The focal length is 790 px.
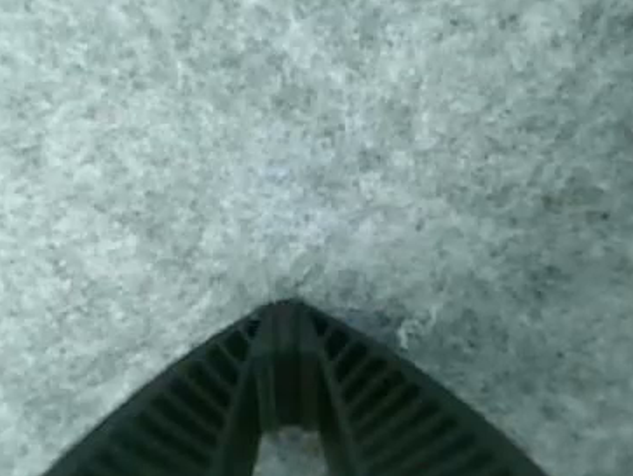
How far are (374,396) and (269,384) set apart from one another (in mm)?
18

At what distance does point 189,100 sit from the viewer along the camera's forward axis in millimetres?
132

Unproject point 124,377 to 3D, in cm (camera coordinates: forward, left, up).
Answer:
(14.3, 3.4, -2.5)

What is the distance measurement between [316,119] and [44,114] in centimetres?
4.5

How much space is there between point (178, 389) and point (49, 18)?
0.214 ft

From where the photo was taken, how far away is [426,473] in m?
0.091

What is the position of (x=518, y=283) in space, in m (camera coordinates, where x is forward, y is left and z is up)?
(0.141, -0.036, -0.008)

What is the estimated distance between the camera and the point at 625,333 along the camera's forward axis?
0.143m

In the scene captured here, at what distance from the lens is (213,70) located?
131mm

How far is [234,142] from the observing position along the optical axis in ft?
0.440

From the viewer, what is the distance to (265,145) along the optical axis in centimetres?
13.4

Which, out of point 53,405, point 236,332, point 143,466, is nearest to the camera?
point 143,466

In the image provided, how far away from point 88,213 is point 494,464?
0.263 feet

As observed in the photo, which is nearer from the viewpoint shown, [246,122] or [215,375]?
[215,375]

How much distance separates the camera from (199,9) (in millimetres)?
129

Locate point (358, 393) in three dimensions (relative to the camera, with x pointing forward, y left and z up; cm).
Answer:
(10.6, -0.6, -2.1)

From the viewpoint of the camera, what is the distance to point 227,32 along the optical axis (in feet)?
0.425

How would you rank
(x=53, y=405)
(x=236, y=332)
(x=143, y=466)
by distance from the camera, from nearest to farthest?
(x=143, y=466), (x=236, y=332), (x=53, y=405)

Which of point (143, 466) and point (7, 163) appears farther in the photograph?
point (7, 163)

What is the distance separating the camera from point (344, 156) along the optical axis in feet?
0.443

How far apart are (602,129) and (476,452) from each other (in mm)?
68

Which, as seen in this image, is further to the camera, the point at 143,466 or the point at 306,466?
the point at 306,466

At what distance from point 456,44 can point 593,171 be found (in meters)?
0.033
